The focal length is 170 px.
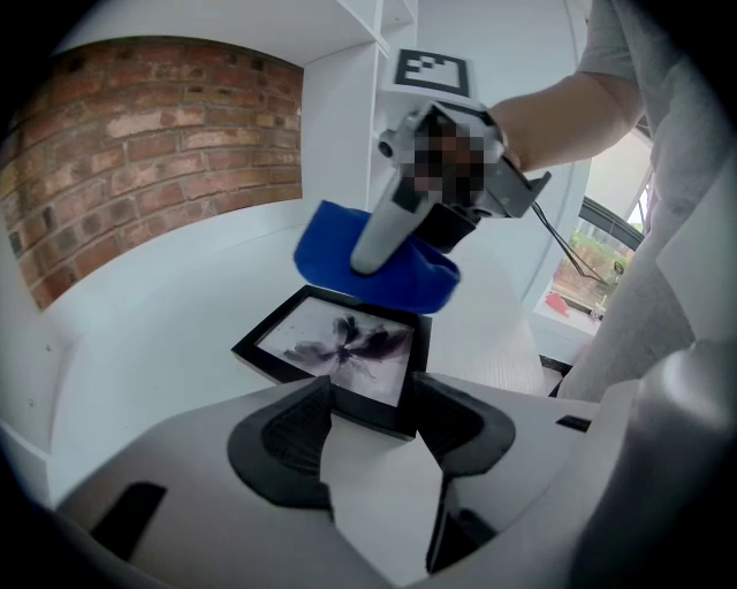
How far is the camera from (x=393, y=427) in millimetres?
89

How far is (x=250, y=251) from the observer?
1.063 ft

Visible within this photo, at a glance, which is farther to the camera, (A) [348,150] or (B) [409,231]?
(A) [348,150]

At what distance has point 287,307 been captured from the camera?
0.574 feet

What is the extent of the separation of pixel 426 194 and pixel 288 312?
16.4cm

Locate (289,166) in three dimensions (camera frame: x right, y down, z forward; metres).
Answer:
(-0.272, -0.425, 0.470)

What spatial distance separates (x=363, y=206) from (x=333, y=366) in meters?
0.402

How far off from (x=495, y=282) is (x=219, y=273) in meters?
0.491

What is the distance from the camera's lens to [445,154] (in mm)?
91

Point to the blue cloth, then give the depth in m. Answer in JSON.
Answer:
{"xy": [397, 284], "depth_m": 0.132}

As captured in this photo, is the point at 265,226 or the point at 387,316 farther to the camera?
the point at 265,226

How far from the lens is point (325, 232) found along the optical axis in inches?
5.04

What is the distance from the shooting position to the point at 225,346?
0.135m

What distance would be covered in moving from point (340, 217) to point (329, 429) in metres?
0.150

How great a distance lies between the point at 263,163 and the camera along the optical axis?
0.391 meters

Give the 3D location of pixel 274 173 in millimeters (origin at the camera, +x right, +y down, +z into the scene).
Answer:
(-301, -376, 436)

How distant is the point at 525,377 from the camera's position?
0.125m

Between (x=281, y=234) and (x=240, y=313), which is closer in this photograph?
(x=240, y=313)

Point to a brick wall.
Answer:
(137, 151)
